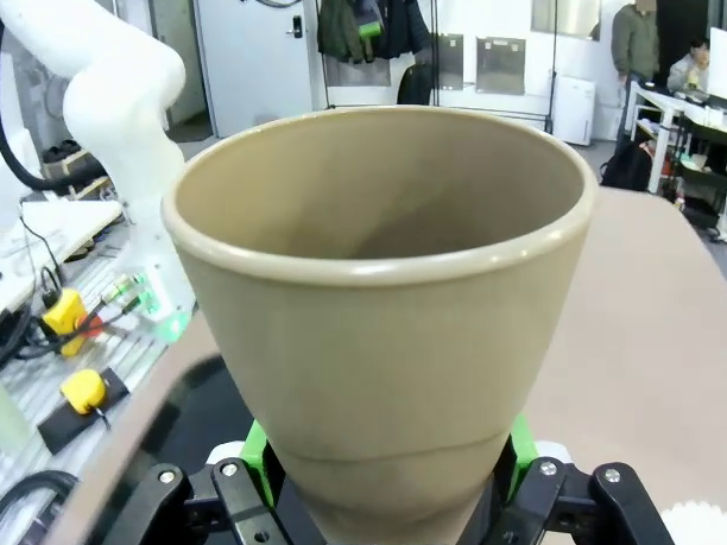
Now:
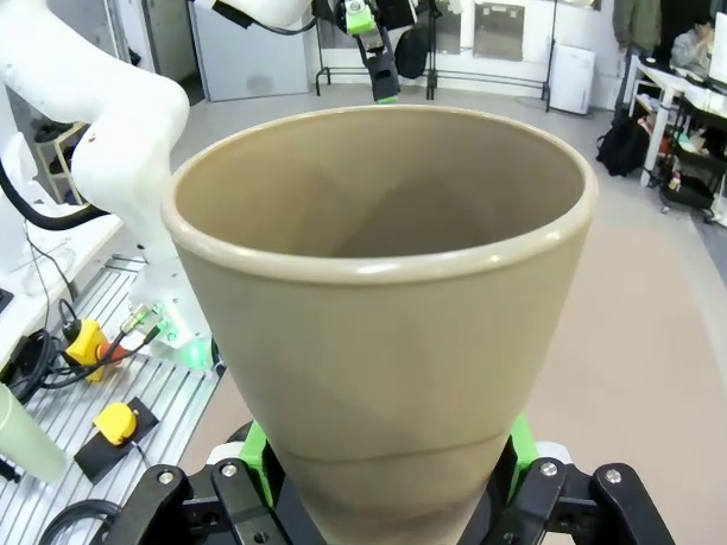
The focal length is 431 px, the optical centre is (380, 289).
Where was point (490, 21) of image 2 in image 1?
[492, 58]
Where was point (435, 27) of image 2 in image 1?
[438, 64]
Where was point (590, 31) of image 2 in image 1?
[590, 61]
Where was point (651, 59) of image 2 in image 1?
[650, 84]
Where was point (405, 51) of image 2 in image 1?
[409, 88]
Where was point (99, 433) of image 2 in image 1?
[65, 403]
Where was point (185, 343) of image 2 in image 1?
[166, 317]
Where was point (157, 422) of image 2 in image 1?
[127, 392]
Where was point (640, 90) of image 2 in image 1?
[641, 116]
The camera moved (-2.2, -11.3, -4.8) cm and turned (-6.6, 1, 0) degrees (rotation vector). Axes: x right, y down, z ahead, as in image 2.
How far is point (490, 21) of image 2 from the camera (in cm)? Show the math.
Same point in image 1: (492, 58)
Lens distortion: too large to triangulate
Depth by eye ≈ 307.2 cm
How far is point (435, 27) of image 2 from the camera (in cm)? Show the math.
Same point in image 1: (438, 64)
Lens distortion: too large to triangulate
Depth by eye ≈ 318.1 cm
